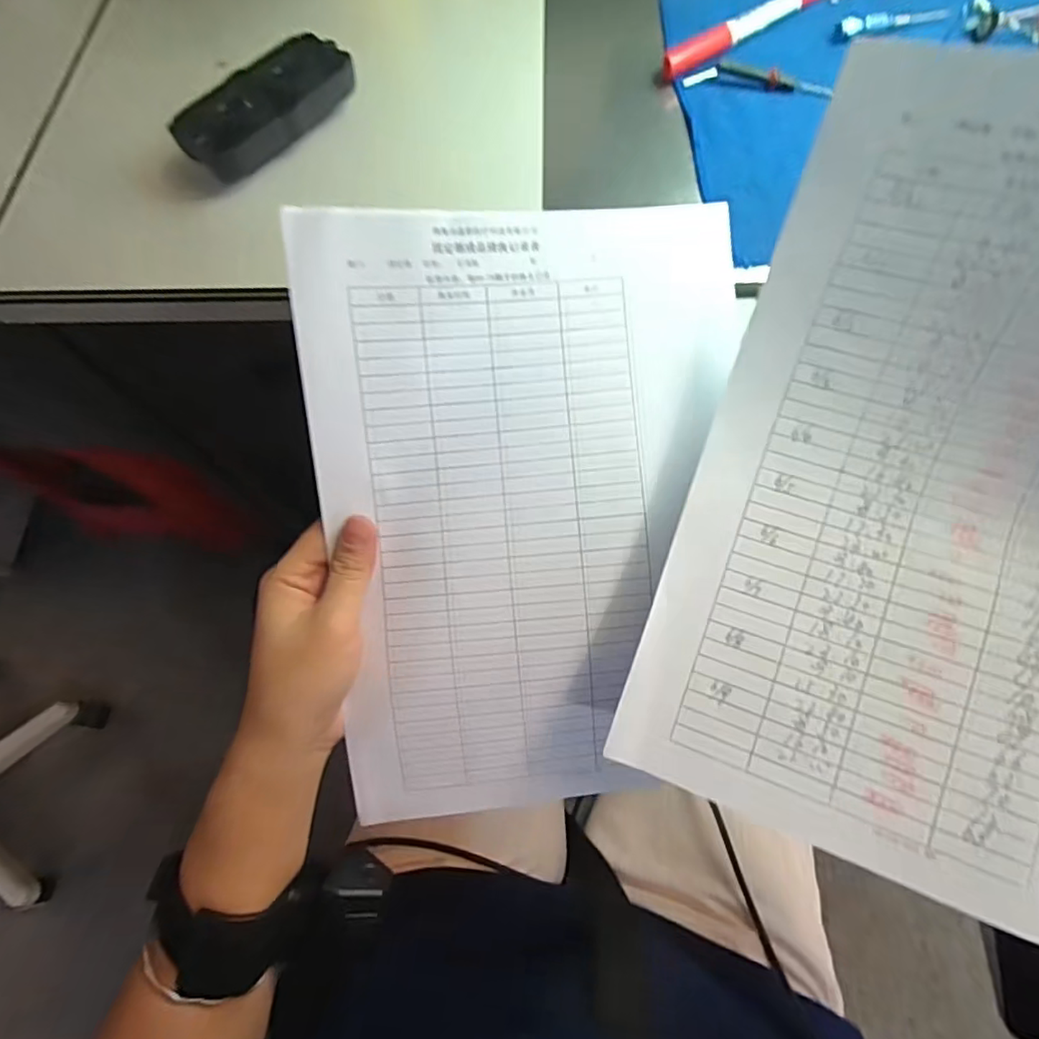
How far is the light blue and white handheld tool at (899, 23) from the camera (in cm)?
35.7
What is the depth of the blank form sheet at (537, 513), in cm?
27.5
